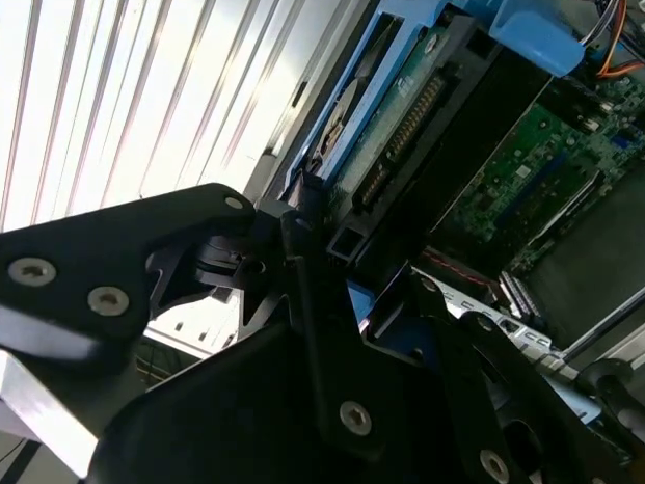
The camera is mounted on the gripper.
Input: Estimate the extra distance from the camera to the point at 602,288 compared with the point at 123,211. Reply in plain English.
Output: It's 331mm farther away.
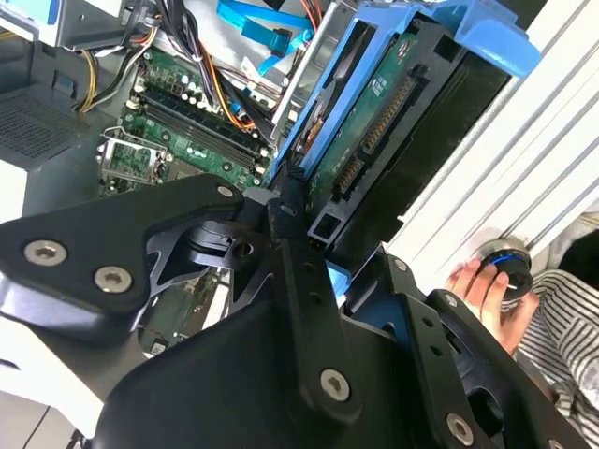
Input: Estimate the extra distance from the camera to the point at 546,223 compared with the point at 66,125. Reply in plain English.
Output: It's 96mm farther away.
